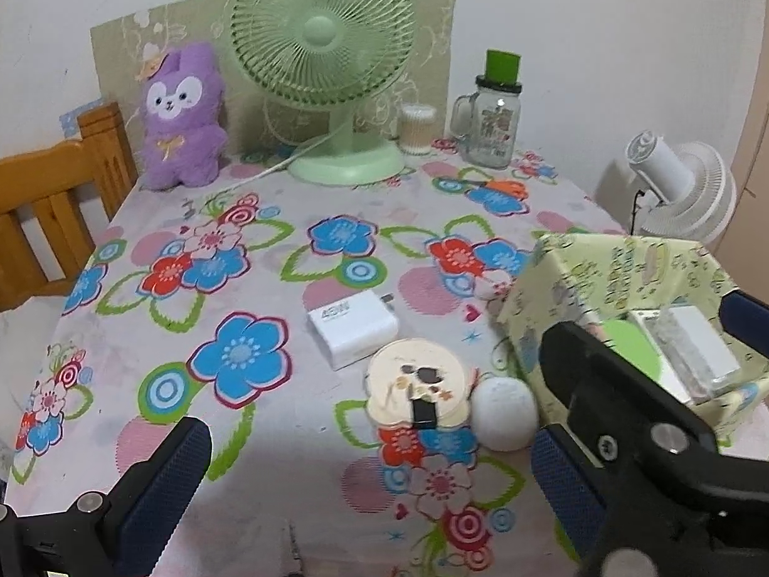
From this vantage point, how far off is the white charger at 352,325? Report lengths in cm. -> 28.1 cm
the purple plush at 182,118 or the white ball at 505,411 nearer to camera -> The white ball
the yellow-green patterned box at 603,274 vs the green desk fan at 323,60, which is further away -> The green desk fan
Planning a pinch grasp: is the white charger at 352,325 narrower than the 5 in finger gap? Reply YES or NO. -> YES
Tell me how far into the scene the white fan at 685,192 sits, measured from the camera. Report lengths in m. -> 0.591 m
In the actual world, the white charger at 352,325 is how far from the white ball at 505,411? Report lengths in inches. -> 4.9 in
